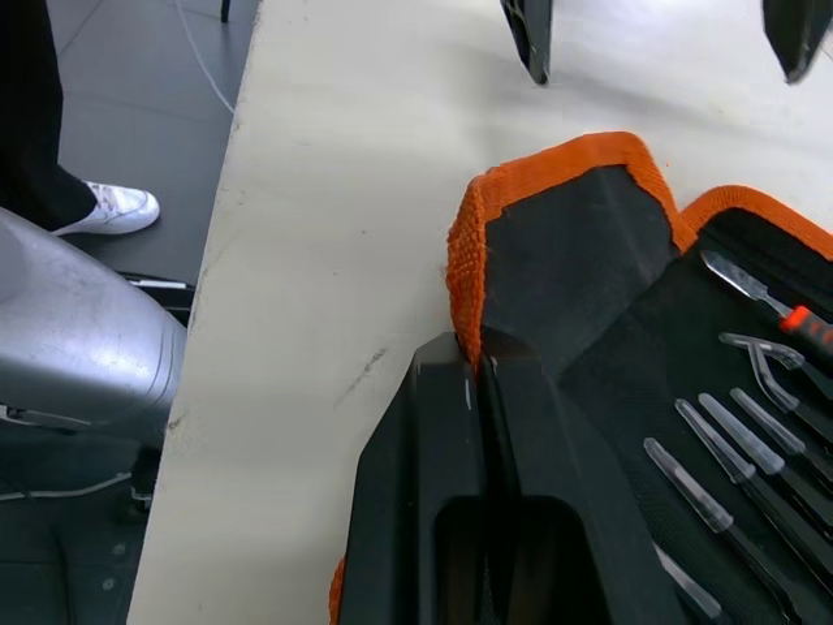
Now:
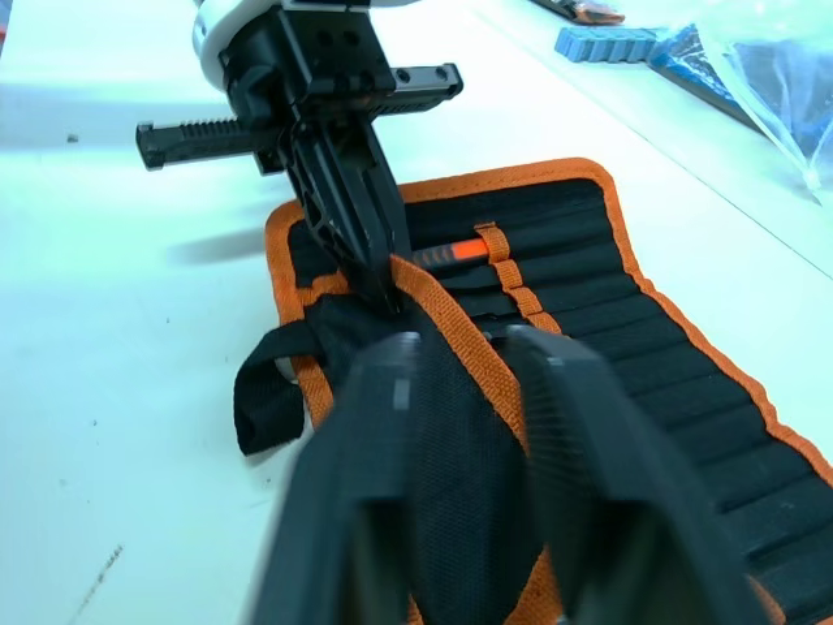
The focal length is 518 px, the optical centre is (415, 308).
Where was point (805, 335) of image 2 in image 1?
out of view
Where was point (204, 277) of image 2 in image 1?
[480, 122]
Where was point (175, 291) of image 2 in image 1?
[451, 125]
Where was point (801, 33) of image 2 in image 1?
out of view
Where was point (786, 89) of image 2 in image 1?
out of view
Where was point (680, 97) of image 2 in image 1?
out of view
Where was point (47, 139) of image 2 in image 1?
out of view
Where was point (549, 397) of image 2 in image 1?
on the gripper
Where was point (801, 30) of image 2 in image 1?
out of view
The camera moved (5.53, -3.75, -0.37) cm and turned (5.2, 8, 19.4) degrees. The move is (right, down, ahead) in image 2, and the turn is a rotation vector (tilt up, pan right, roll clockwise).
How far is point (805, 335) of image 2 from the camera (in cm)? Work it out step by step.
Match in image 1: out of view, so can't triangulate
Depth ≈ 22.0 cm
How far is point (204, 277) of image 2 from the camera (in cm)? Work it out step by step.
Match in image 1: (480, 122)
Lens distortion: small
Corrected for the turn = (480, 122) rotated by (-5.2, -8, -19.4) degrees = (352, 174)
Parallax in x = 352 - 204 = 148 px
Pixels from centre = 352 - 415 = -63 px
Depth = (focal length * move right - pixels from centre * move ahead) / parallax = (518 * 5.53 - (-63) * (-0.37)) / 148 = (2864.54 - 23.31) / 148 = 2841.23 / 148 = 19.2 cm
